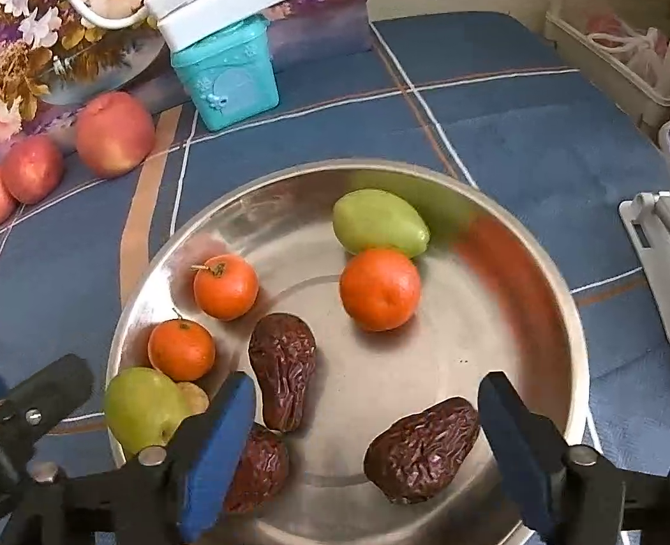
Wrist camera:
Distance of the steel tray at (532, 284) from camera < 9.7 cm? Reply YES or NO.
NO

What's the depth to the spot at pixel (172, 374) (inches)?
7.1 in

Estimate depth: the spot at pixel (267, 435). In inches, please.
6.2 in

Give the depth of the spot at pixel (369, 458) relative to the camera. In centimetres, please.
14.3 cm

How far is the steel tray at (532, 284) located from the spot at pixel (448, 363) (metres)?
0.056 m

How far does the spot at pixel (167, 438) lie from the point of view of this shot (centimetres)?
13.8 cm

